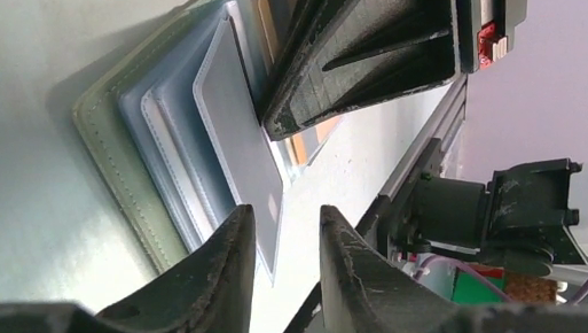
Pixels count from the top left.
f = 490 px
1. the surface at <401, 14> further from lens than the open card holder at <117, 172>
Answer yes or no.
yes
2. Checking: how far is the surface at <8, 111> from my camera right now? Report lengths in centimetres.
12 cm
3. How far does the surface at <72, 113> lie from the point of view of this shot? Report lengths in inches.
5 in
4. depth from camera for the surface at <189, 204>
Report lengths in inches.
7 in
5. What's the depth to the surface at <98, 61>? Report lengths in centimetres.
14 cm
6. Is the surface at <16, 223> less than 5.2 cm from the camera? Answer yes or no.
no
